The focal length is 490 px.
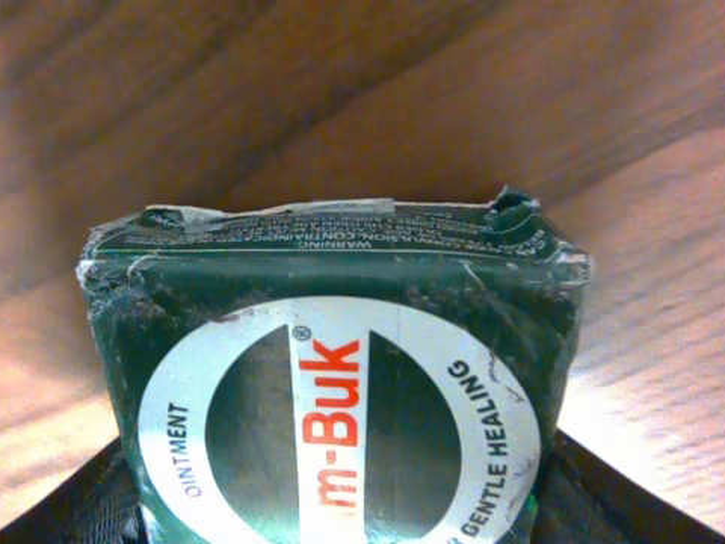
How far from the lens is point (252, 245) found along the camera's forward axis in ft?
0.21

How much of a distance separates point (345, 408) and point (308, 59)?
1.93 inches

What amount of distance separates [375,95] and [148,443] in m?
0.06

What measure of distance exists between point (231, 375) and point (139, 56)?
0.153 feet

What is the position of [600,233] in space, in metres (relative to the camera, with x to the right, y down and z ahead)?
(0.038, -0.006, 0.082)

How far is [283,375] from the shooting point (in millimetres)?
66

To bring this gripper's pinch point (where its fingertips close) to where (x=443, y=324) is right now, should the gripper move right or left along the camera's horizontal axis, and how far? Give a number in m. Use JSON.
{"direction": "right", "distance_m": 0.019}

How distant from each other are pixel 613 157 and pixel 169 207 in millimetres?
68

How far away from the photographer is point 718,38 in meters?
0.07

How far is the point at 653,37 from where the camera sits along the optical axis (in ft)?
0.23

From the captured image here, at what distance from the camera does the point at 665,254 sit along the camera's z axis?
0.275 ft

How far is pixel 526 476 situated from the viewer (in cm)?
7.4

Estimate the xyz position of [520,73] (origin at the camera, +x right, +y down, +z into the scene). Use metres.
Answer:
(0.022, -0.028, 0.070)

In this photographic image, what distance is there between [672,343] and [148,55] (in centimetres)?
9.9

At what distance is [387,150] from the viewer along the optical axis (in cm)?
7.4

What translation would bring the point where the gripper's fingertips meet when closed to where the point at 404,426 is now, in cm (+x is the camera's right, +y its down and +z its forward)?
(1.4, -1.3, -2.5)

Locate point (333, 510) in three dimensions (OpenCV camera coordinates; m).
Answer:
(-0.005, 0.037, 0.076)

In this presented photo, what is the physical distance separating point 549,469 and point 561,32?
0.202 feet

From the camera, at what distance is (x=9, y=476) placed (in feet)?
0.34

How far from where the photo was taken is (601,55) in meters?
0.07

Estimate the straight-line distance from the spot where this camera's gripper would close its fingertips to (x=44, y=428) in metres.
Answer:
0.06
